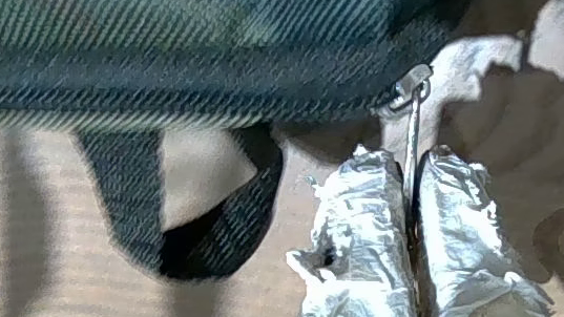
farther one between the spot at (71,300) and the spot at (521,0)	spot at (71,300)
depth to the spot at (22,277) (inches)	14.2
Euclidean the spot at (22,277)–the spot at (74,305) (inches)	1.2
